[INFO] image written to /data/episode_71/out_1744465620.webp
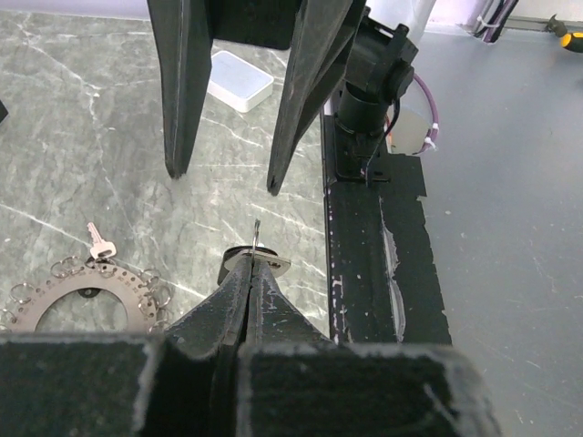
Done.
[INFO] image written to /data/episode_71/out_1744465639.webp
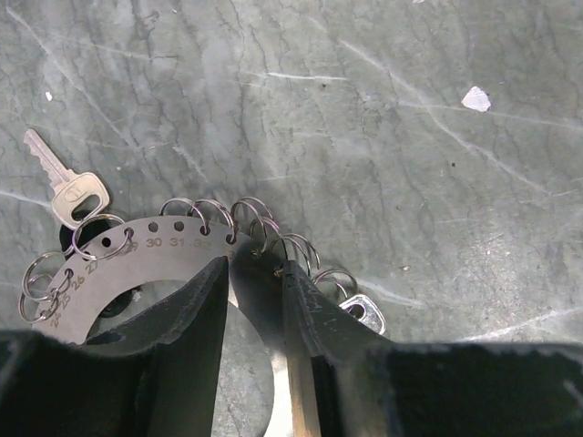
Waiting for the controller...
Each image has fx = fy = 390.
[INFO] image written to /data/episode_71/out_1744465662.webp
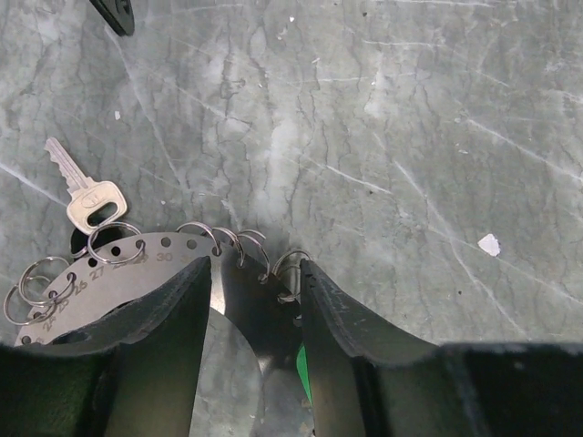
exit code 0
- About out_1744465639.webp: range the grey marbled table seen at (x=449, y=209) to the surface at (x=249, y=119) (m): 0.087
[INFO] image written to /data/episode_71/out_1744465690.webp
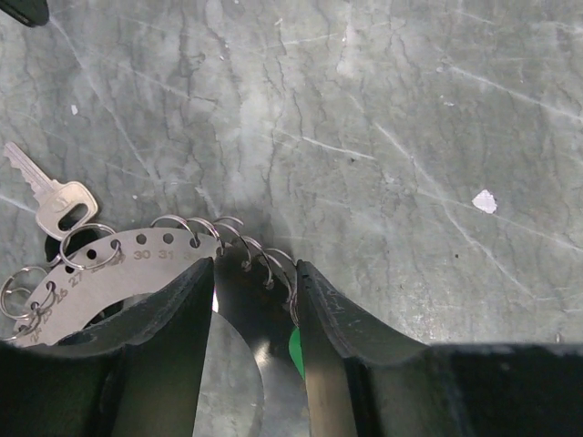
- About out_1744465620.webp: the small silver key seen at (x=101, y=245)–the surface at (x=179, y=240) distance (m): 0.083
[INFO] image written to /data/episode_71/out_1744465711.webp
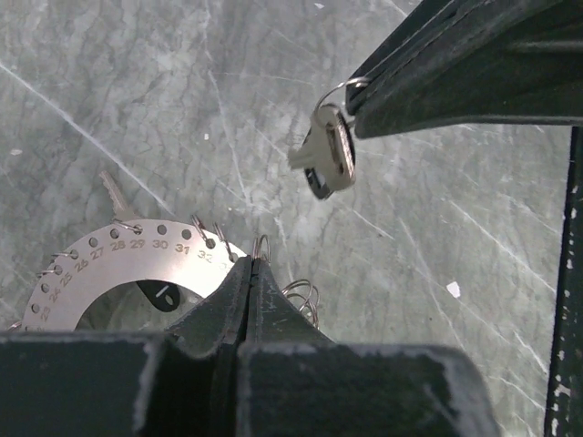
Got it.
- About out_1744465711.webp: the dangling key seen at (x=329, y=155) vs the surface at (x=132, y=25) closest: dangling key seen at (x=329, y=155)
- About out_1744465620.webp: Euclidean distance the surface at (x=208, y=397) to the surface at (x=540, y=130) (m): 0.669
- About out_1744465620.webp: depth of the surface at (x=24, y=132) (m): 0.489
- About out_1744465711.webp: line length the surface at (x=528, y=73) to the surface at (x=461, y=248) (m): 0.186
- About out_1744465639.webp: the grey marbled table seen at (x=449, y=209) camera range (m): 0.154
